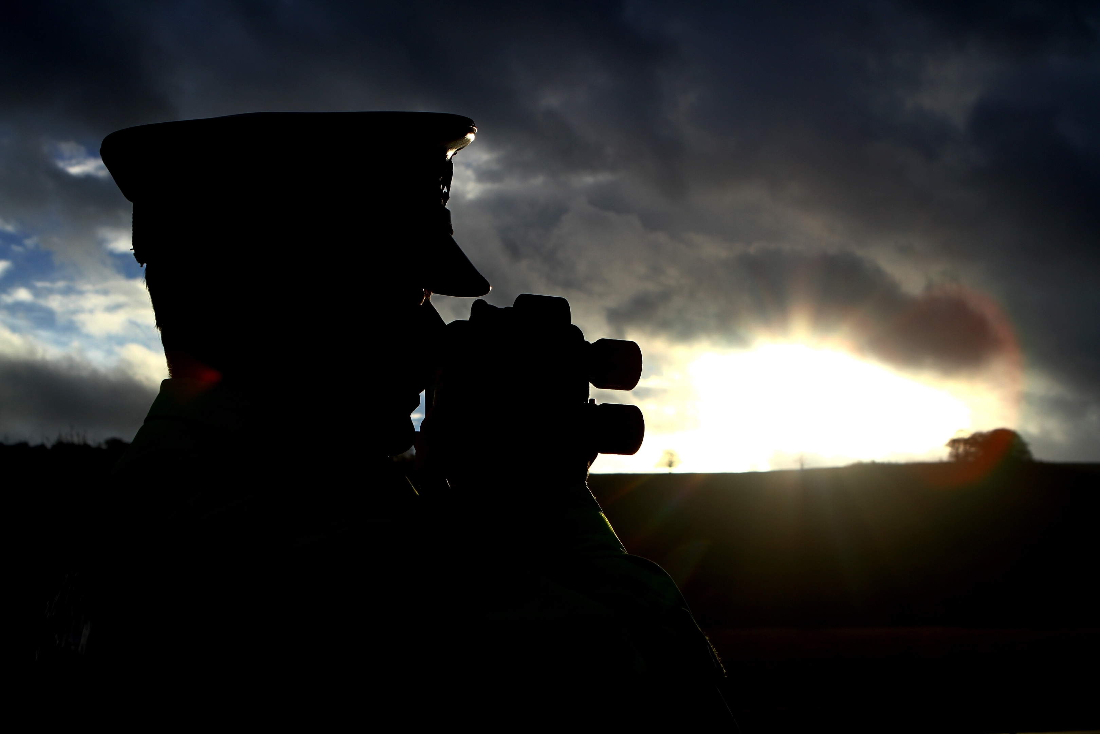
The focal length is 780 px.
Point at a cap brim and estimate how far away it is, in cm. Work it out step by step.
Location: (452, 271)
Opposite edges: (429, 249), (483, 295)
Size in pixels = √((483 - 429)² + (295 - 249)²) = 71 px
Actual size ≈ 6.0 cm
Distance = focal length × actual size / size in pixels = 780 × 6.0 / 71 = 65.9 cm
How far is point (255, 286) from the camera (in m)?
0.551
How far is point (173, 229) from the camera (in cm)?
56.7
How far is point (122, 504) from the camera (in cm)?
46.0
